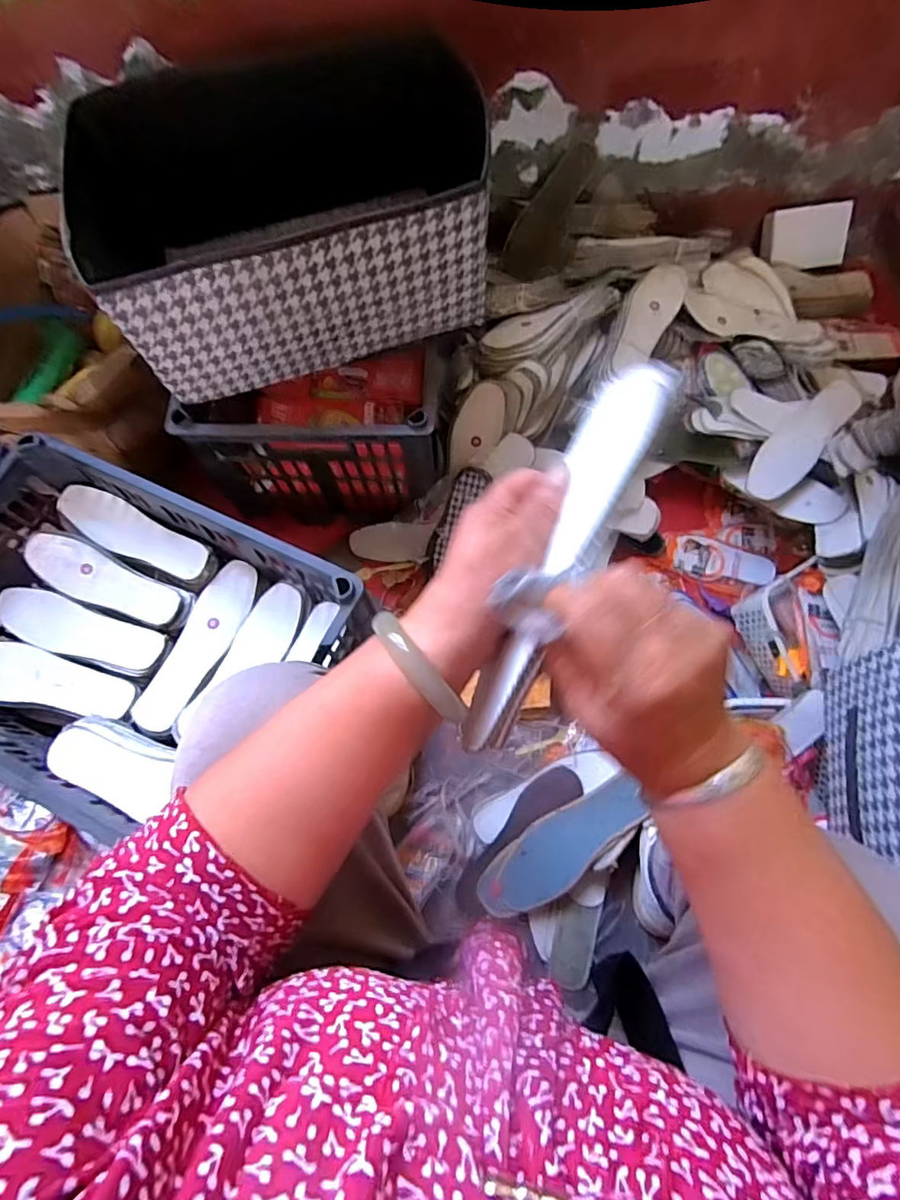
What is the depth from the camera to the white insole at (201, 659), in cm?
69.5
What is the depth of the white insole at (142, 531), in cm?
72.4
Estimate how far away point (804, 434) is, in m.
0.766
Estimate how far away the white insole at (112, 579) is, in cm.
70.1
